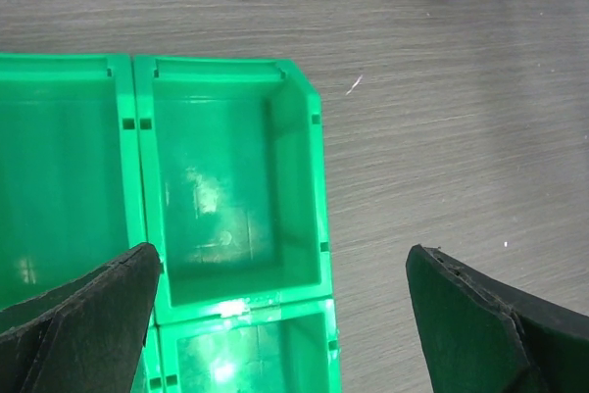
the green bins located at (225, 200) along-axis distance ahead of gripper (inches)	6
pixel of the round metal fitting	not visible
